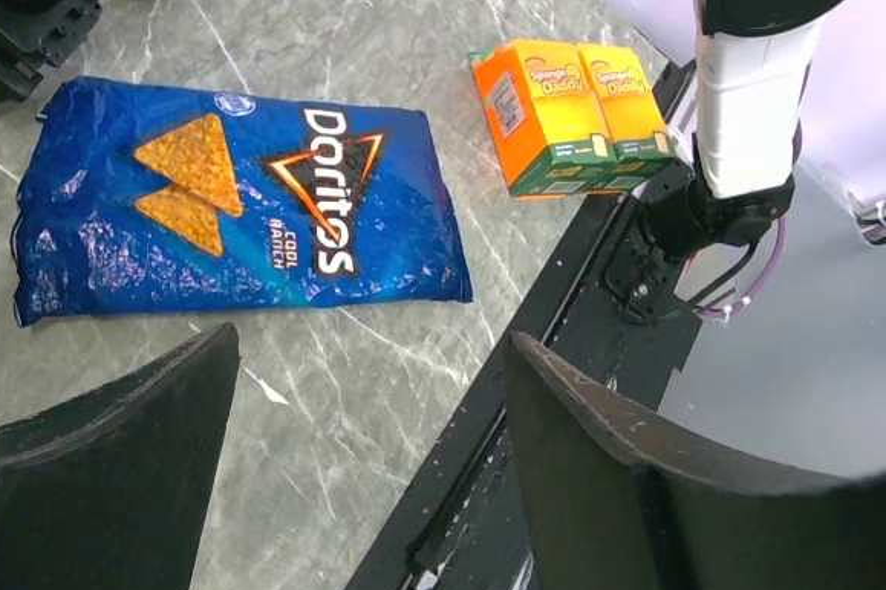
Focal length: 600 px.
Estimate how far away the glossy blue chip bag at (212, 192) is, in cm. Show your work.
True span ≈ 29.1 cm
Edges: (19, 203), (441, 181)
Span in the image = √((441 − 19)² + (203 − 181)²) = 423 px
Distance = focal length × true span ÷ span in the image = 600 × 29.1 ÷ 423 = 41.3 cm
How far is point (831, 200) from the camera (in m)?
0.732
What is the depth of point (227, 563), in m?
0.364
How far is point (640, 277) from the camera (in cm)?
55.5
